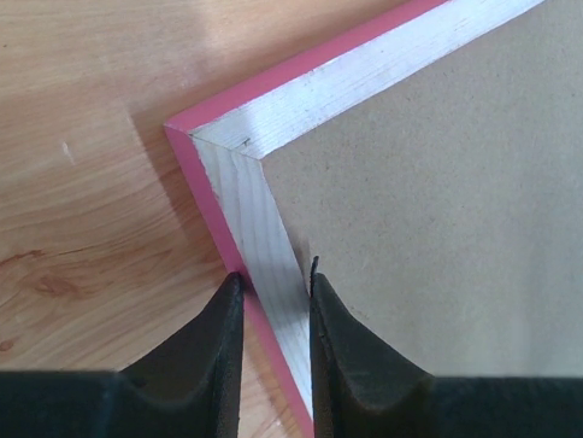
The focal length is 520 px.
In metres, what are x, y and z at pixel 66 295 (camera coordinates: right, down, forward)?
(-0.057, 0.019, 0.130)

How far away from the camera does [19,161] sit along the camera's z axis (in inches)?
4.57

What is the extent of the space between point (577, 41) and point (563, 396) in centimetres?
20.6

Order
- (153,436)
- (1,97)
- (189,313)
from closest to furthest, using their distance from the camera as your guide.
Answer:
(153,436), (1,97), (189,313)

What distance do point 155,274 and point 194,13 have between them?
69mm

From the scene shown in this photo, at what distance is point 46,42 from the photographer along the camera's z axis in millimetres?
112

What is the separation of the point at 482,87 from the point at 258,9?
0.087 metres

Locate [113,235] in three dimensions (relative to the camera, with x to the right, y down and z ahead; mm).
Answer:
(-46, 4, 133)

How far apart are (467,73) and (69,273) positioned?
138mm

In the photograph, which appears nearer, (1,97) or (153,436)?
(153,436)

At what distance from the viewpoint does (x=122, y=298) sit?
0.139 meters

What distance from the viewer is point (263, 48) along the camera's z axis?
14.0 cm

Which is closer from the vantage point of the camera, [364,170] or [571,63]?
[364,170]

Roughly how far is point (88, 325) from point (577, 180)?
20.4 centimetres

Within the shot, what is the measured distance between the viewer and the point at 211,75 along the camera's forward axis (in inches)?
5.28

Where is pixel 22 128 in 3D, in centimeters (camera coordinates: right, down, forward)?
(-6.0, -2.0, 11.4)

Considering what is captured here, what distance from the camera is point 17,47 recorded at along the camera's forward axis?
10.9cm

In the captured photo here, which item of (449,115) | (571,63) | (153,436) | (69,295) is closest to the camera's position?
(153,436)

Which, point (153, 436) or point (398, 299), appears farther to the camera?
point (398, 299)

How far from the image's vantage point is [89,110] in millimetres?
121

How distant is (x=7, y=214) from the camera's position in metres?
0.118

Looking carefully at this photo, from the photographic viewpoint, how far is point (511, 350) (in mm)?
237

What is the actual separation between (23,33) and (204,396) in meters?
0.091
